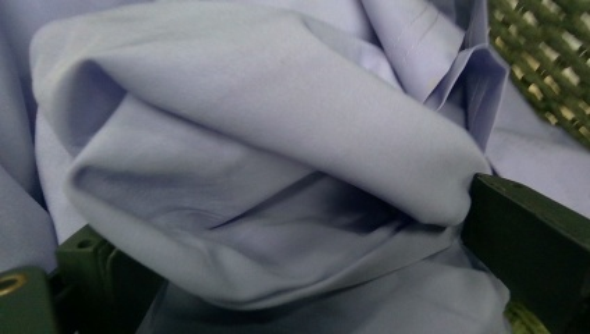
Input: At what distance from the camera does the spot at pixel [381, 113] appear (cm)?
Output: It's 7.0 cm away.
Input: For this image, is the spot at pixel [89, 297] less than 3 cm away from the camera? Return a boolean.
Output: False
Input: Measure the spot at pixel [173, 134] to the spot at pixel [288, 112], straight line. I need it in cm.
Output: approx 2.7 cm
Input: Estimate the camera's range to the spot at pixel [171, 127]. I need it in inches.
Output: The camera is 2.7 in from the spot at pixel [171, 127].
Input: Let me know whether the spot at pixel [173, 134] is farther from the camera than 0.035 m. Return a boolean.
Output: True
